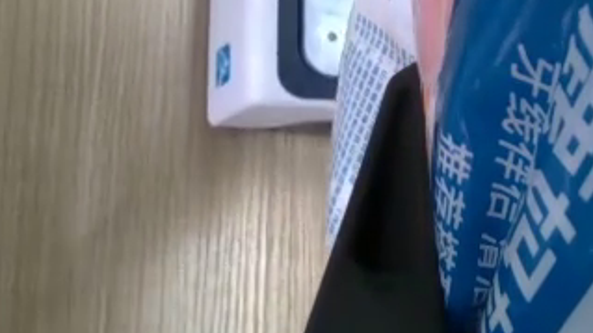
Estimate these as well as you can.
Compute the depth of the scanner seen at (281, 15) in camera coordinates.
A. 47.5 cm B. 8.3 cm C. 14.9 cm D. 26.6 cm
D
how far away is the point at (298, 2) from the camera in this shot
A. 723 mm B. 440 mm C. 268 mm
C
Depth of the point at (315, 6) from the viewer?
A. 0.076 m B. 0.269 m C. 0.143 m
B
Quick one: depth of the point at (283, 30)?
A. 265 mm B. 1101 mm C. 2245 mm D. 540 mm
A
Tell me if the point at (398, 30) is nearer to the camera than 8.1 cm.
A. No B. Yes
A
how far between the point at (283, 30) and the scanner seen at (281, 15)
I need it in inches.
0.3 in.
